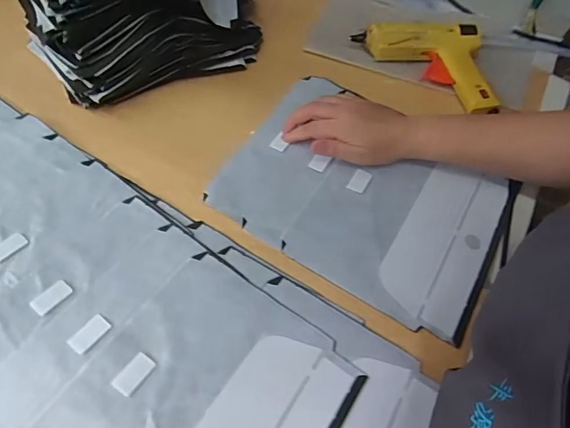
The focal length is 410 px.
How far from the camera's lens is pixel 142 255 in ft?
1.342

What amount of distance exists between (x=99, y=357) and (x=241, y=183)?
0.225m

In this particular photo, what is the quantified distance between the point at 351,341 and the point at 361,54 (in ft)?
1.344

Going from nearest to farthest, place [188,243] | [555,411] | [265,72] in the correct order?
[555,411], [188,243], [265,72]

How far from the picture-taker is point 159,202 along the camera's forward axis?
44.7 centimetres

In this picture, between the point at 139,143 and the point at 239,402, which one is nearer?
the point at 239,402

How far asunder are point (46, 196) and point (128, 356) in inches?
8.14

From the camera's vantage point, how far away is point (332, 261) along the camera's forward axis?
0.431m

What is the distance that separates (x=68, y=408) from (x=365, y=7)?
2.226 ft

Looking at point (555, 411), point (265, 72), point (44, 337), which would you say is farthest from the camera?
point (265, 72)

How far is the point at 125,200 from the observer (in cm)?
44.1

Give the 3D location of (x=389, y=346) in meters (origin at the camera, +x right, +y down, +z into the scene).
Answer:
(0.097, 0.123, 0.385)

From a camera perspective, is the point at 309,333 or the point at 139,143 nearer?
the point at 309,333

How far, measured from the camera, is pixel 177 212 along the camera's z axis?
1.459 feet

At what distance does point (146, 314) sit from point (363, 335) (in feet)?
0.656

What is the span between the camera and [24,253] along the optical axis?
0.401 metres

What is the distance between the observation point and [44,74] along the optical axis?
541 mm

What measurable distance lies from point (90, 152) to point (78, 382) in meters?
0.266

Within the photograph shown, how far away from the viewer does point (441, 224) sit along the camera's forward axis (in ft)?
1.505

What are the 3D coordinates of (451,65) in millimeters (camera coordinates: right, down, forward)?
(233, -207, 577)

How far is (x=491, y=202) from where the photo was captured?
48.0cm

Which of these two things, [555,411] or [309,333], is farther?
[309,333]

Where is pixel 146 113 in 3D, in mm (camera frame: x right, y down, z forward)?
(-170, -123, 507)
